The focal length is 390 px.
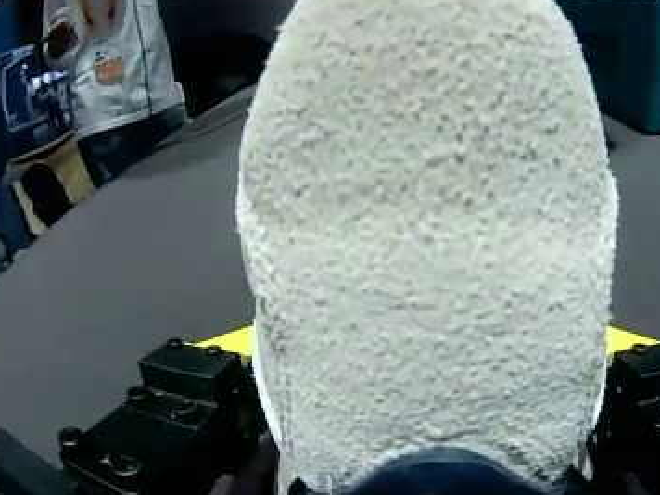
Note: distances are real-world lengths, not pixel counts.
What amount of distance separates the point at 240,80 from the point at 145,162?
2311 mm

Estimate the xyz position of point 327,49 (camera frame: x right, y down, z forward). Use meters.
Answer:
(-0.001, -0.029, 0.053)

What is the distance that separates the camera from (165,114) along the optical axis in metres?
1.178

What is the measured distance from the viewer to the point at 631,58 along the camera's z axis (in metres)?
0.278

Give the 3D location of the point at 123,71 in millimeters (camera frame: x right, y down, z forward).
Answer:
(-677, -492, 1017)

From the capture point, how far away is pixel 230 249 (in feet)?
0.812

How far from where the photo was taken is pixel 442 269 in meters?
0.054

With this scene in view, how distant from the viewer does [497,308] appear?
0.054 metres

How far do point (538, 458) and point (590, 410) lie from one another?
13 mm

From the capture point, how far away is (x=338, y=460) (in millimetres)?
64

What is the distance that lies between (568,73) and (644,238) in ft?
0.595

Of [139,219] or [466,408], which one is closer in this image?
[466,408]

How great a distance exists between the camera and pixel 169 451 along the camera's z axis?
5.8cm

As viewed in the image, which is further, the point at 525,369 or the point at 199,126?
the point at 199,126

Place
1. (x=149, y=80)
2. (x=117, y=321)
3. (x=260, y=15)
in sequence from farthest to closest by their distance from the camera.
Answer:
1. (x=260, y=15)
2. (x=149, y=80)
3. (x=117, y=321)

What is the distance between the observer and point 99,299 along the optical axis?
0.221 meters

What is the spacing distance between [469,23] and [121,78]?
4.183ft

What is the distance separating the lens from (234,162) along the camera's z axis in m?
0.398

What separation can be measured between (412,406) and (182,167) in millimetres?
415

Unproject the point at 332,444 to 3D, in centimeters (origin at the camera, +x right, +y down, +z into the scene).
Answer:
(-0.1, 3.5, 6.4)

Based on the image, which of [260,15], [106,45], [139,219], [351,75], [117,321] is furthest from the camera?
[260,15]

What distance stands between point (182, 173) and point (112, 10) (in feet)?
3.037

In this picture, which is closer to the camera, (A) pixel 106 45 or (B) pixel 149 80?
(A) pixel 106 45
